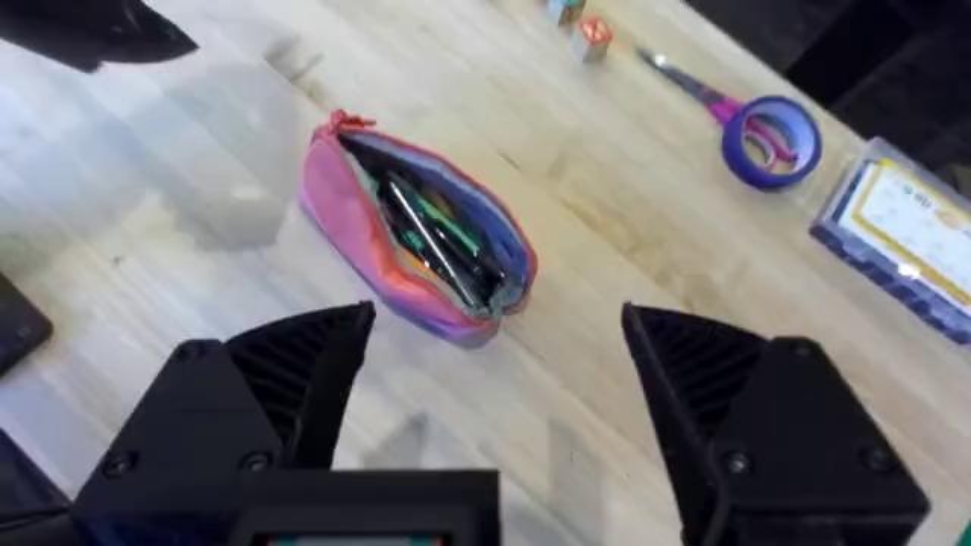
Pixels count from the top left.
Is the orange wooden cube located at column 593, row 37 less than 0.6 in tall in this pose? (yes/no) no
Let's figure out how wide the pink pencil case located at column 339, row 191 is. 4.6 in
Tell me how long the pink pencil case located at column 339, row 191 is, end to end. 8.5 in
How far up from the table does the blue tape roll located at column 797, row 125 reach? 1.3 in
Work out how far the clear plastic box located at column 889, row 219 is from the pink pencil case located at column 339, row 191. 20.9 in
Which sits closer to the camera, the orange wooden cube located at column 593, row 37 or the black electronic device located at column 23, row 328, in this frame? the black electronic device
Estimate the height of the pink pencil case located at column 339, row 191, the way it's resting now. 3.8 in
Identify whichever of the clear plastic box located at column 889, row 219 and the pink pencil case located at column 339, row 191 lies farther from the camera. the clear plastic box
